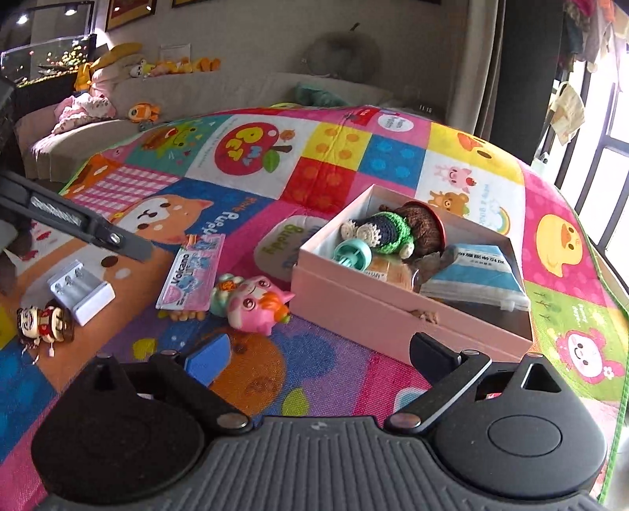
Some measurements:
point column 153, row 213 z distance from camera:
14.2 in.
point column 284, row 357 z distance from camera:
8.5 in.
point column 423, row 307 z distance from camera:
7.7 in.
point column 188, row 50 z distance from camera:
50.6 in.
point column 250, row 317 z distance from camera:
8.3 in.
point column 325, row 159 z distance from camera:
18.2 in.
